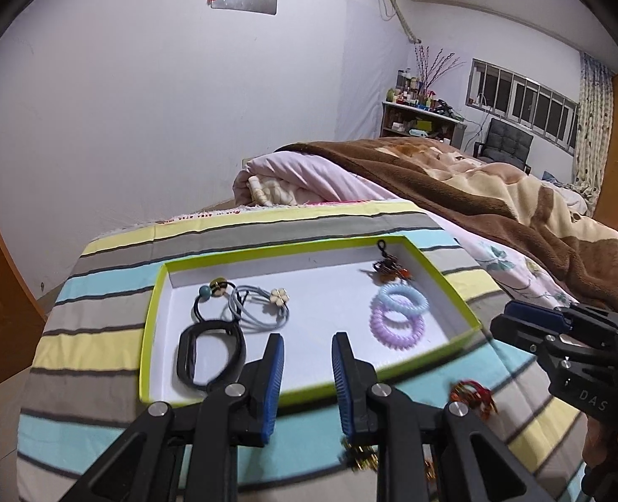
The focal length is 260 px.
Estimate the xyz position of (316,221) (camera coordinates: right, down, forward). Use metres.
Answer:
(0.011, -0.042, 0.370)

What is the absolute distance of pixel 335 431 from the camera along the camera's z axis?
5.75 inches

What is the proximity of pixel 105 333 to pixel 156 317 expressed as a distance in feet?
0.246

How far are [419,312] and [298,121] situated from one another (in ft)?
5.023

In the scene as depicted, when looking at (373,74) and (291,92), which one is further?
(373,74)

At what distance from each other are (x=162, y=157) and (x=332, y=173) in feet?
2.822

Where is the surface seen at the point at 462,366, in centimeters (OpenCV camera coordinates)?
(14.2, 10.3, 18.9)

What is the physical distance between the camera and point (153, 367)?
154 millimetres

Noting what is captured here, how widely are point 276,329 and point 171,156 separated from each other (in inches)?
44.39

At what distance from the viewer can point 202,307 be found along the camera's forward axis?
0.228 meters

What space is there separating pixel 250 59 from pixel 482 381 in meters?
1.476

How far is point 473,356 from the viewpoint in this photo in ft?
0.648

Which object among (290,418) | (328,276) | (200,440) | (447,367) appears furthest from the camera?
(328,276)

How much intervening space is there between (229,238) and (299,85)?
1.426m

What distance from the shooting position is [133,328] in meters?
0.198

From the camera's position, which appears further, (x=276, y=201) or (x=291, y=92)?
(x=291, y=92)

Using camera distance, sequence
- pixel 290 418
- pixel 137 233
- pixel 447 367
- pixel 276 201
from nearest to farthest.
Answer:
pixel 290 418
pixel 447 367
pixel 137 233
pixel 276 201

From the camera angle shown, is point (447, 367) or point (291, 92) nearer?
point (447, 367)

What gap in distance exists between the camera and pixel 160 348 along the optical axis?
177 mm

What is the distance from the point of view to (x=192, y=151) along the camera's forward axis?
109.0cm

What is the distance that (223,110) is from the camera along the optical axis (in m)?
1.096

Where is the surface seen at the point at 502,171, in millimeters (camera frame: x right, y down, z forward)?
(636, -280, 646)

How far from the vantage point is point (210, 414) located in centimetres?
5.9
